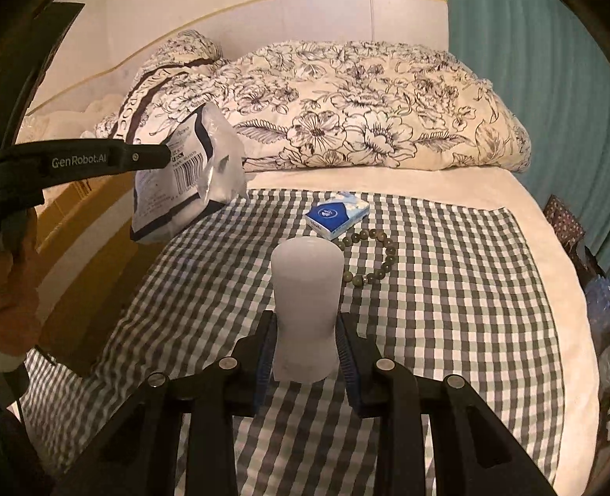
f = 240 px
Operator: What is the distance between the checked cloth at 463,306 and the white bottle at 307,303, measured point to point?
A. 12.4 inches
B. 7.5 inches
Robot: B. 7.5 inches
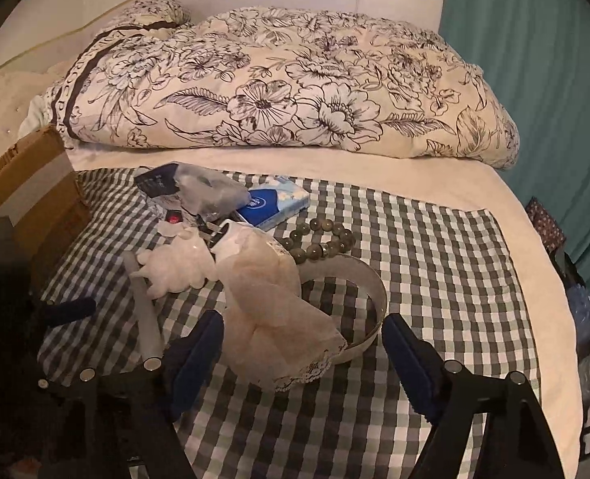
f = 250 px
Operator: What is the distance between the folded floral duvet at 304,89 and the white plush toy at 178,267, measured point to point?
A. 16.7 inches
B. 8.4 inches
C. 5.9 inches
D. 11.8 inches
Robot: D. 11.8 inches
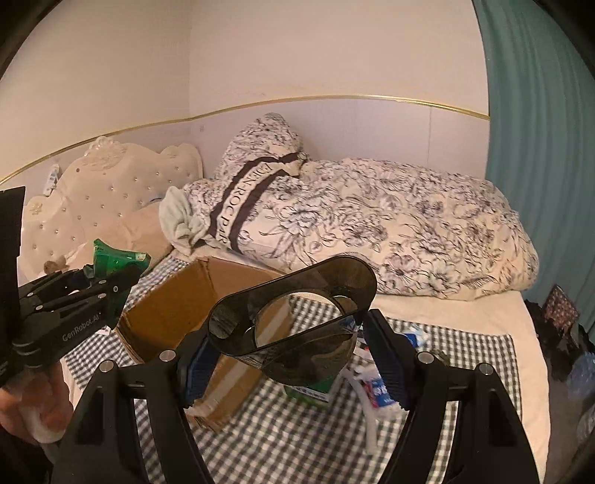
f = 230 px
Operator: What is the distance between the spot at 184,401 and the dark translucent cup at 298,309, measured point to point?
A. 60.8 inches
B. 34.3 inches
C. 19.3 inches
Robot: C. 19.3 inches
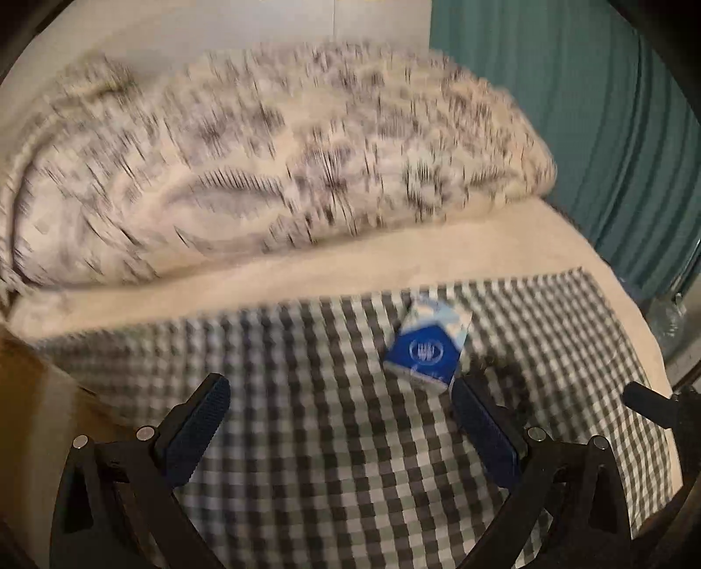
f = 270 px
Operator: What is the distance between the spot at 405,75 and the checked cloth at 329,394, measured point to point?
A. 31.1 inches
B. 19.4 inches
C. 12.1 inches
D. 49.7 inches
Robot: B. 19.4 inches
